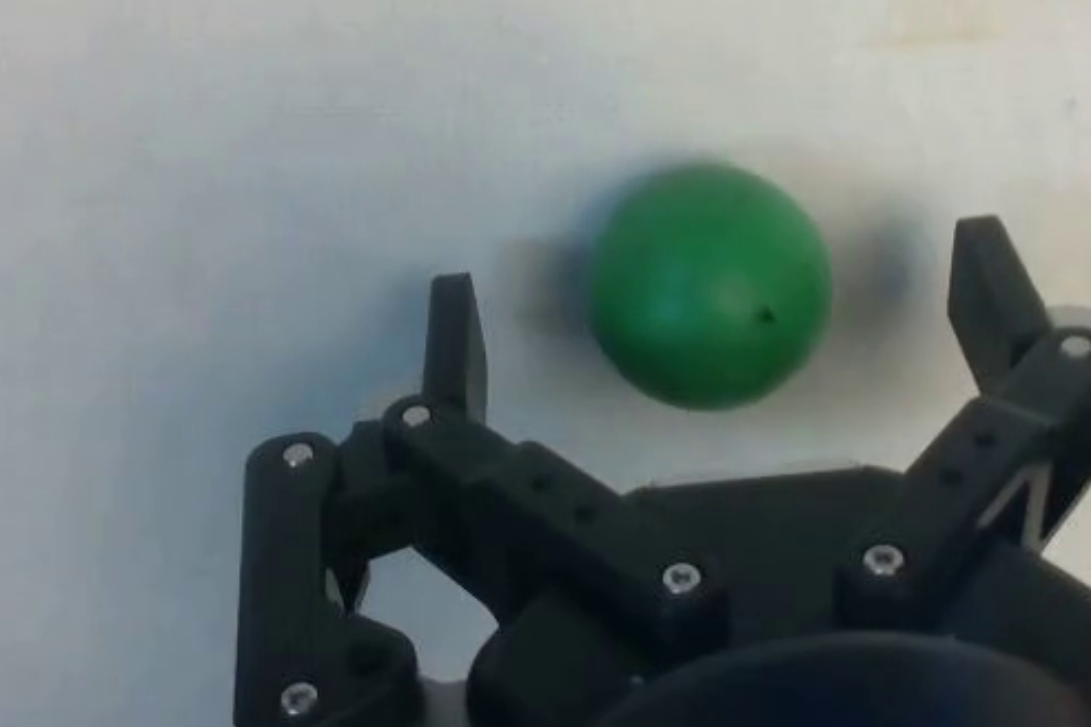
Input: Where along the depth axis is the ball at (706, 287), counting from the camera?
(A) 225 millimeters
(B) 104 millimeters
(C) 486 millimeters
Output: (A) 225 millimeters
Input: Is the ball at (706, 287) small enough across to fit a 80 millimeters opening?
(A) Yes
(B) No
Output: (A) Yes
